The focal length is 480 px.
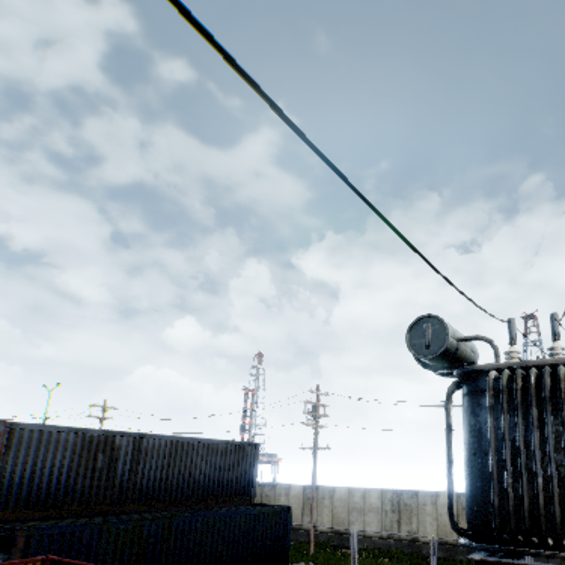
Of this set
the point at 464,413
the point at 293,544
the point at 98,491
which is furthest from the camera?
the point at 293,544

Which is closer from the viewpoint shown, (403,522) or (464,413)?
(464,413)

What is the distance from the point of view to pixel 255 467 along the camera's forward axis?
24555 millimetres

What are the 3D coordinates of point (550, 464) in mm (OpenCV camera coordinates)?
(3681, 2526, 5883)

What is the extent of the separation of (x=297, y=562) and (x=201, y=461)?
27.6 ft

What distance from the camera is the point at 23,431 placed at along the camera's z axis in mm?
16922

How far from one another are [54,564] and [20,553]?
526cm

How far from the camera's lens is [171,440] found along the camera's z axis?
69.3 feet

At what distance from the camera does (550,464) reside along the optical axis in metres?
5.88

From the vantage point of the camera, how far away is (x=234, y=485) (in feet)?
76.4

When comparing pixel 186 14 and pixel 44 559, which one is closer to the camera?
pixel 186 14

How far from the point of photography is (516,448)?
6.71 metres

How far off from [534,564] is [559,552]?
0.75 meters

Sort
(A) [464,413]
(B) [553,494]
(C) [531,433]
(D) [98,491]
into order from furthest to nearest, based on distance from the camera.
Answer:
(D) [98,491]
(A) [464,413]
(C) [531,433]
(B) [553,494]

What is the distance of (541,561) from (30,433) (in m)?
24.0

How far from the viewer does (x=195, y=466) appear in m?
21.8

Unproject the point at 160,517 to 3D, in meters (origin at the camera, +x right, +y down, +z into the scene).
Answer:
(-4.17, 8.40, 17.04)

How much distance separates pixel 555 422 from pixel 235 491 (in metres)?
19.8

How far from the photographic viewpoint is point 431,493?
87.4 feet

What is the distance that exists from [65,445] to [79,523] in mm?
3491

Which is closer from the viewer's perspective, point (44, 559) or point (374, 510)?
point (44, 559)

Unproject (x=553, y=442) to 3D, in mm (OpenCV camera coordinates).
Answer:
(3769, 2242, 5980)

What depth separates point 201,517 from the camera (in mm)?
18318
